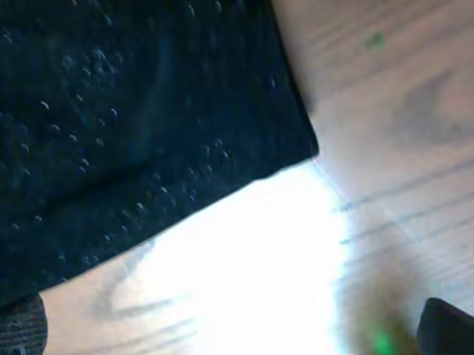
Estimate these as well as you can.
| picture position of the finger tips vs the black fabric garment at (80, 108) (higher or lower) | Lower |
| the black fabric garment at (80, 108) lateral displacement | Left: 8.3 centimeters |
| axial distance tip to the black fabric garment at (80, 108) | 13.2 centimeters |
